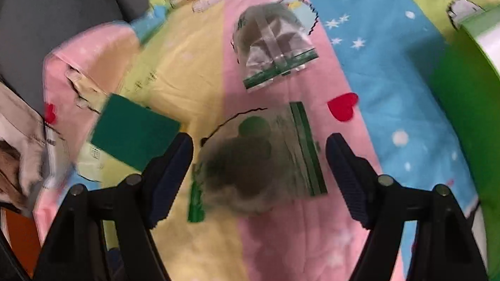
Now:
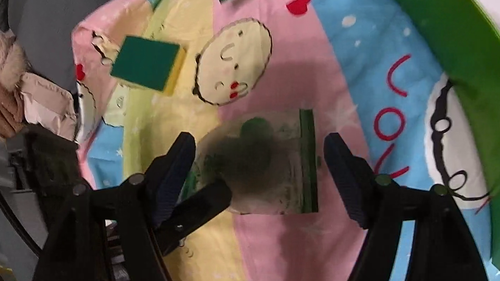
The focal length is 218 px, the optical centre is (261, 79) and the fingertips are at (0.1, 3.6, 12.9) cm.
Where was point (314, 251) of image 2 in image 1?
out of view
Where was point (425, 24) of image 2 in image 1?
[471, 147]
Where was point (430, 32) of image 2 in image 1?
[473, 155]
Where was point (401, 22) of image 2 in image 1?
[450, 144]
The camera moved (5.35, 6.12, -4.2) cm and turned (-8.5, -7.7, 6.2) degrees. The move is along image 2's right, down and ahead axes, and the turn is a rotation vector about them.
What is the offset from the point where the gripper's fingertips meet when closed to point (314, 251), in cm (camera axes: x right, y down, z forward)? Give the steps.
In image 1: out of view, so can't triangulate
Depth ≈ 11.6 cm
Right of the camera ≈ 3.8 cm
Down from the camera ≈ 12.3 cm
Offset = (right, down, depth) - fingertips = (3.8, 12.3, 11.6) - (0.1, 3.6, 12.9) = (3.7, 8.7, -1.3) cm
Between the fingers? no
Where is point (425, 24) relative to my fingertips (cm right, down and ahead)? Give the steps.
In image 1: (471, 147)
Lens distortion: too large to triangulate
Depth ≈ 11.4 cm
Right of the camera ≈ 11.3 cm
Down from the camera ≈ -3.7 cm
Offset = (right, down, depth) - fingertips = (11.3, -3.7, 11.4) - (0.1, 3.6, 12.9) = (11.2, -7.3, -1.5) cm
Between the fingers? no
